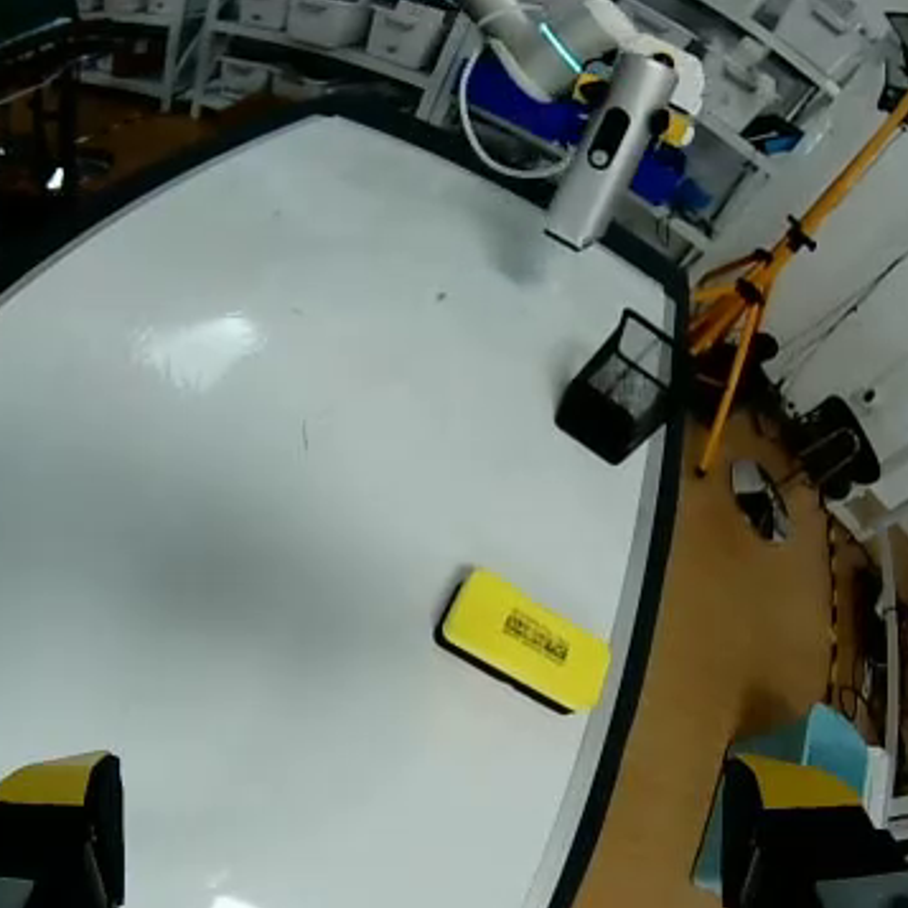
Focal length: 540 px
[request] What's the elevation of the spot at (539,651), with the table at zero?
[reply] ~2.8 cm.
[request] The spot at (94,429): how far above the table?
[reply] ~0.0 cm.
